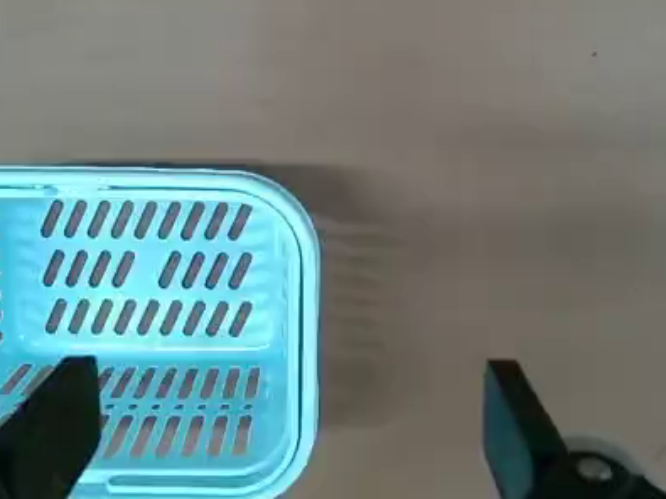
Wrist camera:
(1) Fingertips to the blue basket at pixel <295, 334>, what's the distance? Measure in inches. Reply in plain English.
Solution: The separation between the fingertips and the blue basket at pixel <295, 334> measures 11.4 in.
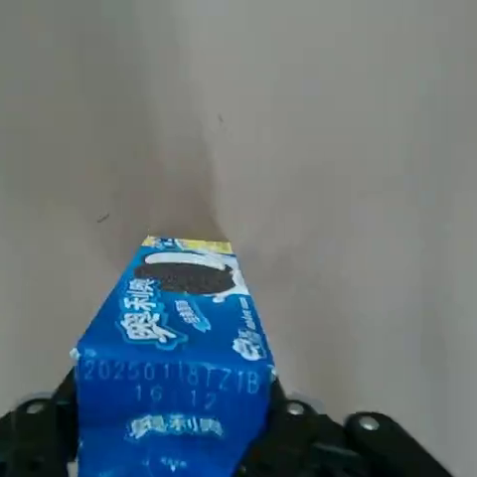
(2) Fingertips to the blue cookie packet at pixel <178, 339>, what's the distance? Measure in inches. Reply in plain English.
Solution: The separation between the fingertips and the blue cookie packet at pixel <178, 339> measures 1.6 in.
